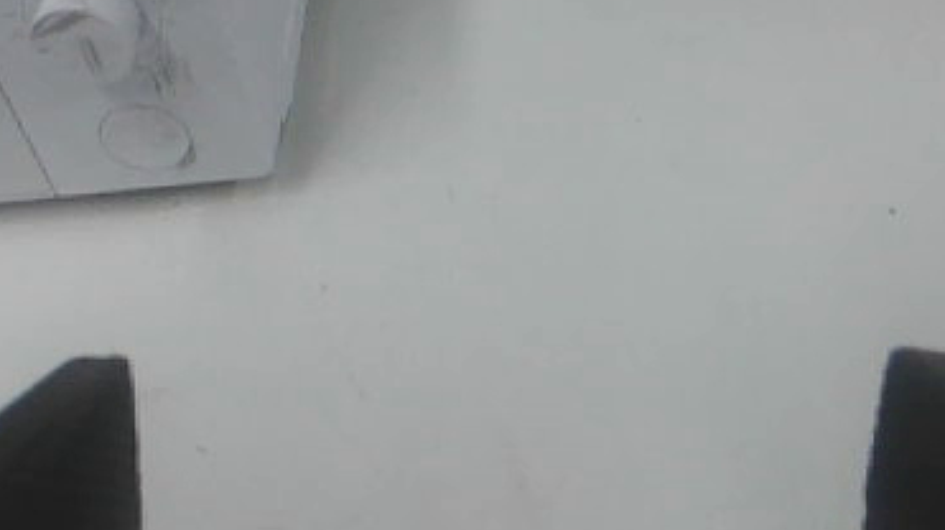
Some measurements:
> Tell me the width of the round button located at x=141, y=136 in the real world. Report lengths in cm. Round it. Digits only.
4
